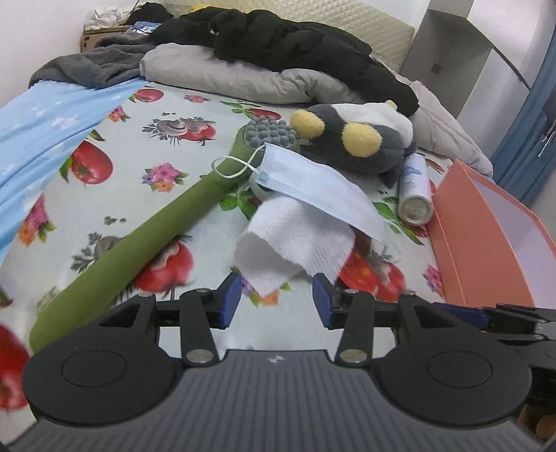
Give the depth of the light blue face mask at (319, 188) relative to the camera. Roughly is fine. about 0.27 metres
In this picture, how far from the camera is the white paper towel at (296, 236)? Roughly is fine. about 0.25 metres
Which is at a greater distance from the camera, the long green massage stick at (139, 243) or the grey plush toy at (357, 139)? the grey plush toy
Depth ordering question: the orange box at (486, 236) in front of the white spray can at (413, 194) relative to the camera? yes
